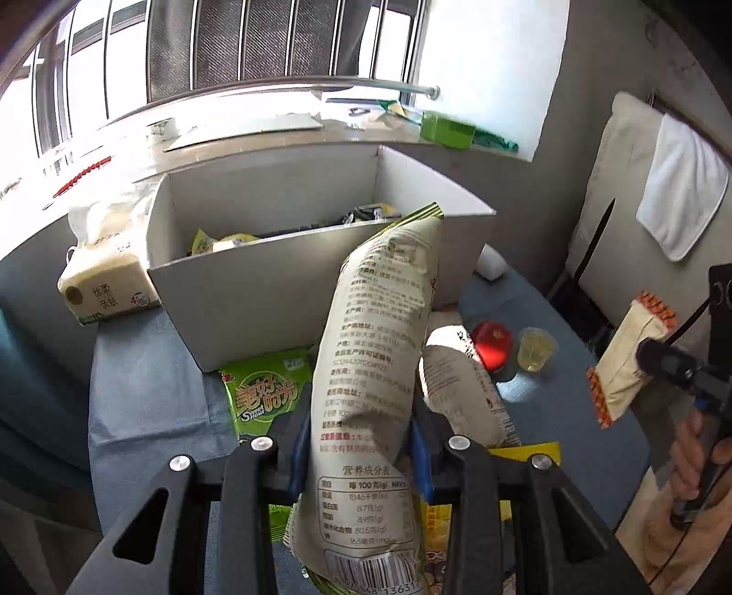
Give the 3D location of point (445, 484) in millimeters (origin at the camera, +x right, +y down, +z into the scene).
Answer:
(24, 46, 66)

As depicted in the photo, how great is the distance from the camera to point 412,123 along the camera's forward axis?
544 mm

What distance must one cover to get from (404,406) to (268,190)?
31.7 cm

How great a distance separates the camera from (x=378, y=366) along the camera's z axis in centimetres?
9.1

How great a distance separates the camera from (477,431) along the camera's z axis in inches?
6.73

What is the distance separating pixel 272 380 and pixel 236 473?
148mm

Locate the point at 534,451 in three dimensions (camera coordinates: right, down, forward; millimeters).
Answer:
(120, 93, 151)

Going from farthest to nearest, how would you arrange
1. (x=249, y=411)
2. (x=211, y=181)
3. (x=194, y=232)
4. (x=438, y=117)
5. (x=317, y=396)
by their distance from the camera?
(x=438, y=117), (x=194, y=232), (x=211, y=181), (x=249, y=411), (x=317, y=396)

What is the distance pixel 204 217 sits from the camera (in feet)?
0.969

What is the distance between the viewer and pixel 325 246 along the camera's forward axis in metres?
0.176

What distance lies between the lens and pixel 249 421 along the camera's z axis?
180mm

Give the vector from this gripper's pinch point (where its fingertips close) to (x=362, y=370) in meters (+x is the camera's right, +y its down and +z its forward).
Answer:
(0.001, -0.017, -0.041)

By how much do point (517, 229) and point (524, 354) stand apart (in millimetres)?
583

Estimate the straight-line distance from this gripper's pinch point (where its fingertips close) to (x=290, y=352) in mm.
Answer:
117

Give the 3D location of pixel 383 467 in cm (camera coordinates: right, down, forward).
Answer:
(0.7, 4.6, 7.8)

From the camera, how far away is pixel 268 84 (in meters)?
0.512

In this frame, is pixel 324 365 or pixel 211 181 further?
pixel 211 181

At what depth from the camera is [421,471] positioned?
2.97 inches

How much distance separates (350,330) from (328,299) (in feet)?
0.386

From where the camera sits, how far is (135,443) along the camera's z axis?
16.1 cm

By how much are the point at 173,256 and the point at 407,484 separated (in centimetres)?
27.3

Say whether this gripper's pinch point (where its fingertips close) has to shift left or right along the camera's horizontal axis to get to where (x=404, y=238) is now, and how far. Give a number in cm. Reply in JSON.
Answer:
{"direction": "right", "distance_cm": 1.8}

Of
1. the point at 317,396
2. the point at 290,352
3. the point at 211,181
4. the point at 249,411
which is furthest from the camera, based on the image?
the point at 211,181

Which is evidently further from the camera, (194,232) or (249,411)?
(194,232)

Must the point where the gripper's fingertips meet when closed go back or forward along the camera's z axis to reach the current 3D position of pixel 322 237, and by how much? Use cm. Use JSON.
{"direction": "forward", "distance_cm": 3.9}

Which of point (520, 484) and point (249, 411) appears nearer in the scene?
point (520, 484)

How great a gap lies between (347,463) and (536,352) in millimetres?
250
